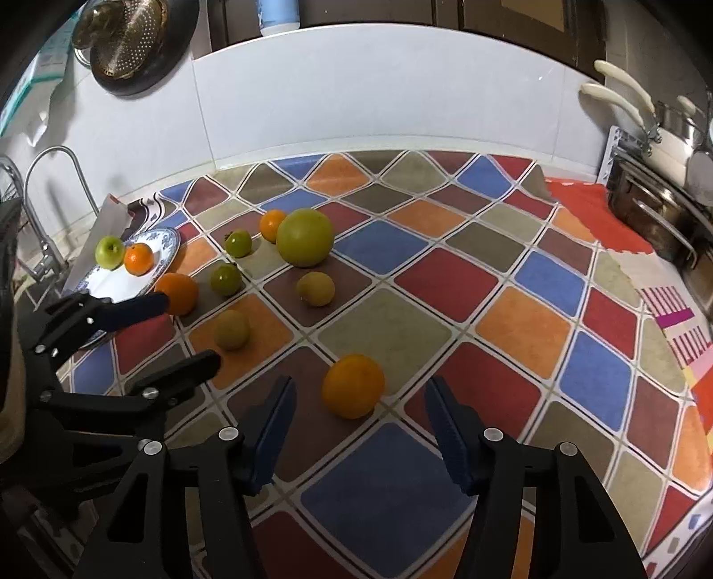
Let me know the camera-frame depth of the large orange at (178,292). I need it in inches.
7.4 inches
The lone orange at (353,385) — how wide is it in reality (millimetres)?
31 millimetres
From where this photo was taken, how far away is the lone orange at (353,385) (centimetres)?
13.4 centimetres
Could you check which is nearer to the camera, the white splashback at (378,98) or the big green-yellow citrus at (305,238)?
The big green-yellow citrus
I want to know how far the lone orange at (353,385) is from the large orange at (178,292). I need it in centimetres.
16.2 centimetres
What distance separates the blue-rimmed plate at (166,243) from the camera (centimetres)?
28.1 centimetres
